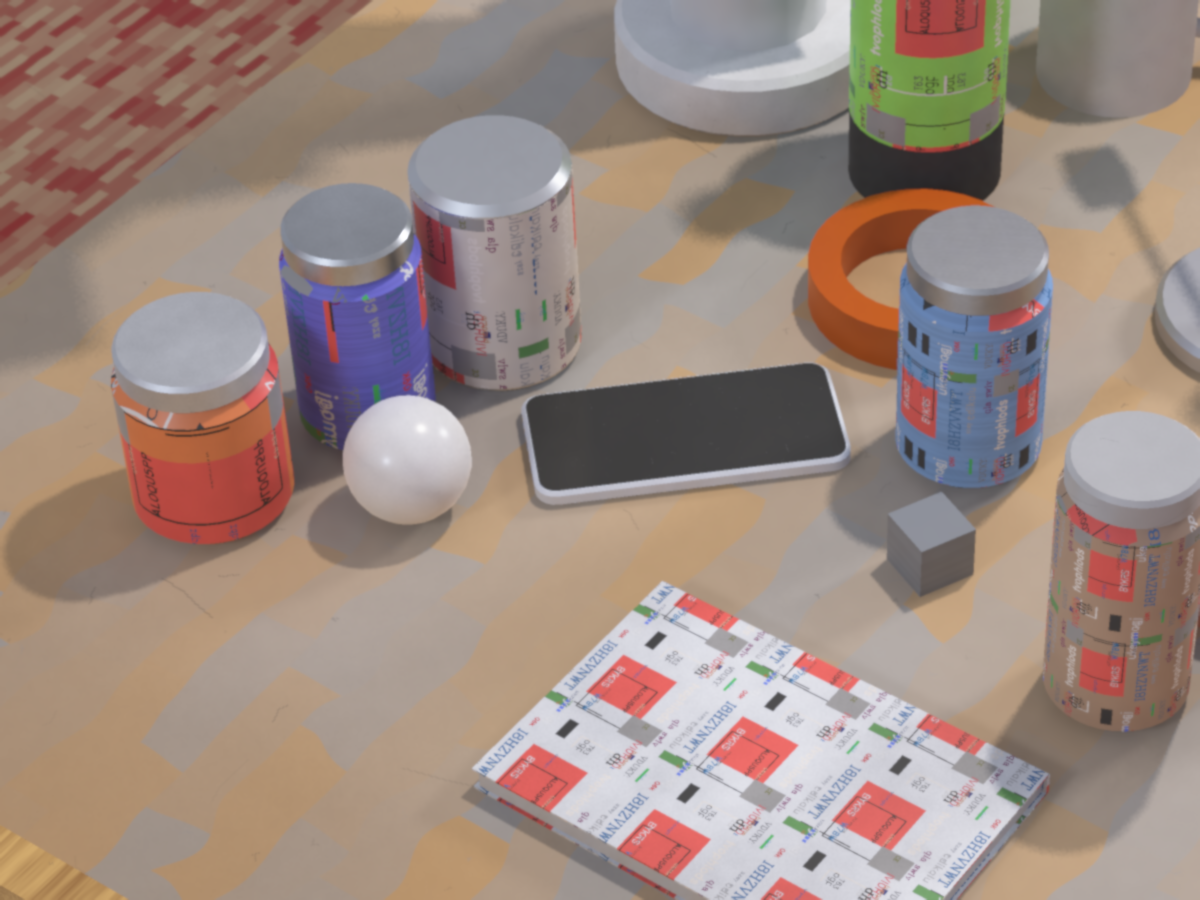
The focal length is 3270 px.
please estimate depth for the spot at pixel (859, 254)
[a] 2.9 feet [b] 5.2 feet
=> [b]
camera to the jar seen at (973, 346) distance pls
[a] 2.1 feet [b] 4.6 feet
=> [b]
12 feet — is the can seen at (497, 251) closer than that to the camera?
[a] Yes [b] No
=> [a]
